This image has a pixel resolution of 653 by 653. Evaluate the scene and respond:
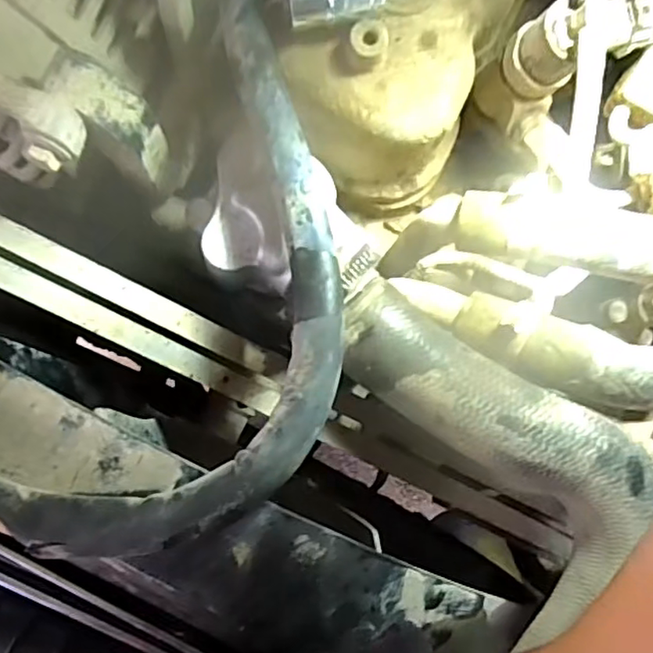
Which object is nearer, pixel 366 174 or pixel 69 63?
pixel 69 63

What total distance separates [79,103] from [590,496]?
254mm

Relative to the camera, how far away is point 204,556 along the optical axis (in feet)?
0.71

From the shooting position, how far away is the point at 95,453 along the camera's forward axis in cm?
21.4

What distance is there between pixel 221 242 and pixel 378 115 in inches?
3.46

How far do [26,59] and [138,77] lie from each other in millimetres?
62

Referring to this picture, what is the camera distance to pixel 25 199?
270 mm

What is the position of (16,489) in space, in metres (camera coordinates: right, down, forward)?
(-0.108, 0.057, 0.198)

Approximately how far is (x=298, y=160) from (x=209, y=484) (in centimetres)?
12.8

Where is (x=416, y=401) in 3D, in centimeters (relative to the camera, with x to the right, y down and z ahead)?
(3.6, 3.2, 25.1)

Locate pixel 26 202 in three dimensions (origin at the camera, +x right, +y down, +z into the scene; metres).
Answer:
(-0.136, -0.054, 0.270)

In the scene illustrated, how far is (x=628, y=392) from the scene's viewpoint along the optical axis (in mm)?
247

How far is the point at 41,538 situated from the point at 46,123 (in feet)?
0.51

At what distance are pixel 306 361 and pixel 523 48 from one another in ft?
0.56

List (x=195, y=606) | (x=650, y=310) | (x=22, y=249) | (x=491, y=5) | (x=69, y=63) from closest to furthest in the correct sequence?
(x=195, y=606), (x=69, y=63), (x=22, y=249), (x=491, y=5), (x=650, y=310)

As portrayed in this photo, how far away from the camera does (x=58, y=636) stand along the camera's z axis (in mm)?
229

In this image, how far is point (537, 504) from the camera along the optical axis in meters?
0.31

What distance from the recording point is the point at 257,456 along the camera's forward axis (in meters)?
0.21

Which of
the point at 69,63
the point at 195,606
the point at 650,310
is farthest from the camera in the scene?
the point at 650,310

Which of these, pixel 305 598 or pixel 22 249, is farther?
pixel 22 249

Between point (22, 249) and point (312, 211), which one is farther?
point (22, 249)

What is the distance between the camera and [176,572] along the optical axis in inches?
8.37

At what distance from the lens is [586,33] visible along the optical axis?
0.26 metres
